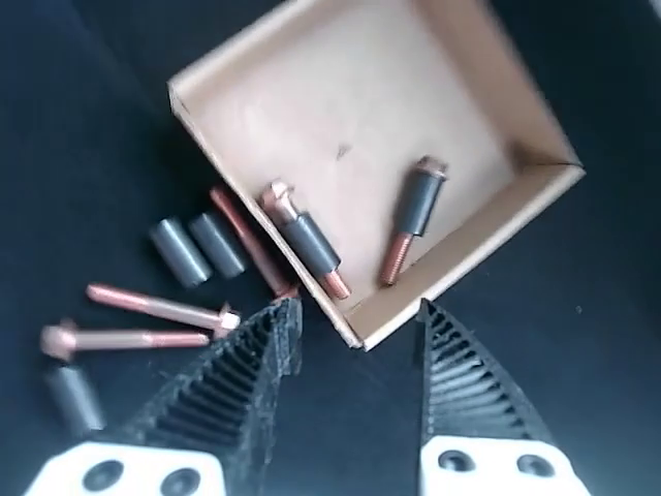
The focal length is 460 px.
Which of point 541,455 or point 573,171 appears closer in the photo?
point 541,455

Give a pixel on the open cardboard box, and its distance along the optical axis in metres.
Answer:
[341,92], 0.271 metres

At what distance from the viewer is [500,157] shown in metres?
0.296

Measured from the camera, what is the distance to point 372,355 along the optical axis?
29.0 cm

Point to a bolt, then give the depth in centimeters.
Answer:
(246, 239), 25.7 centimeters

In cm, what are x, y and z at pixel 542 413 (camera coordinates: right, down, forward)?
(13.7, 11.3, 31.9)

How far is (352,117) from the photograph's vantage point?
10.76 inches

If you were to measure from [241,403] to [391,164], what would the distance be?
0.691 feet

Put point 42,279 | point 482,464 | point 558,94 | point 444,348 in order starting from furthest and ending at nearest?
point 558,94 → point 42,279 → point 444,348 → point 482,464

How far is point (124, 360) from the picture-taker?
0.850 feet

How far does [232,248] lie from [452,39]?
0.180m

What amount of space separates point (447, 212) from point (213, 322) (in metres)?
0.156

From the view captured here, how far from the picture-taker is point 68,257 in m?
0.249

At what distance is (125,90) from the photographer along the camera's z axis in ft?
0.812

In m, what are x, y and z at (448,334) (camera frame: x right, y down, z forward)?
(0.025, 0.020, 0.110)

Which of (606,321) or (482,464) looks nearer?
(482,464)

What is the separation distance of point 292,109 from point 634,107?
9.18 inches

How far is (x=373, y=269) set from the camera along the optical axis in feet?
0.930

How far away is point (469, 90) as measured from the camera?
0.943 ft
